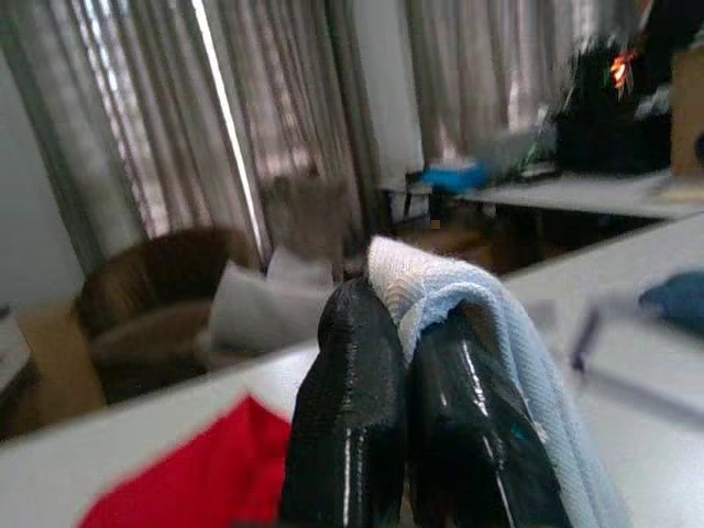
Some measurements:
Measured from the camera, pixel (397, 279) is 0.082 meters away.
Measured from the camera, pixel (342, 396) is 0.061 meters away.
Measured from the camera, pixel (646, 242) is 0.852 meters away.
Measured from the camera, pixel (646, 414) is 0.426 meters away.
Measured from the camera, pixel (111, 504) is 0.385 meters away.
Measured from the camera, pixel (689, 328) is 0.529 meters away.
